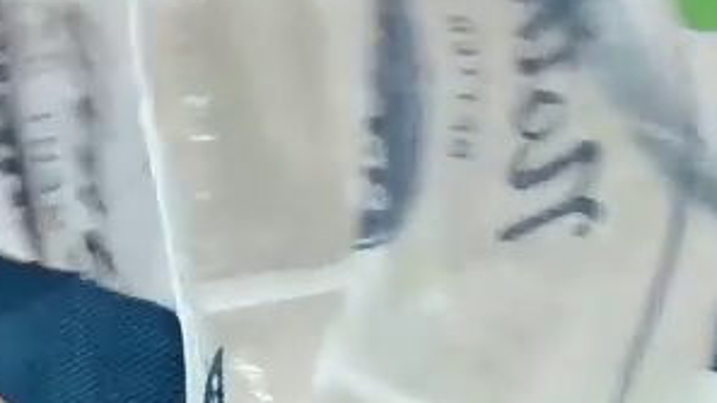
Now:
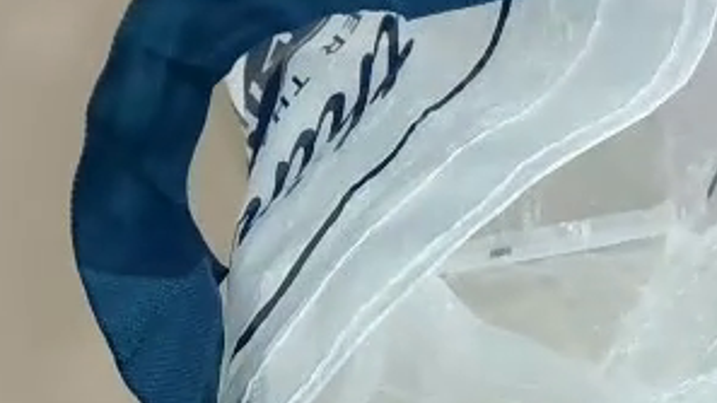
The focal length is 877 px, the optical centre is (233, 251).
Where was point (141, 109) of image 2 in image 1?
moved
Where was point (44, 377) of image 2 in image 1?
out of view
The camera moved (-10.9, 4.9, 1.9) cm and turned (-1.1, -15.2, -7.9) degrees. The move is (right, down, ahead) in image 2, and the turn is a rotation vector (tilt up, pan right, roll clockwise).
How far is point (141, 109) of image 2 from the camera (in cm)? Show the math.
In image 1: it moved, so can't triangulate
Depth by eye ≈ 12.9 cm
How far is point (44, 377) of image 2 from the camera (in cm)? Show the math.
In image 1: out of view, so can't triangulate
Depth by eye ≈ 37.7 cm
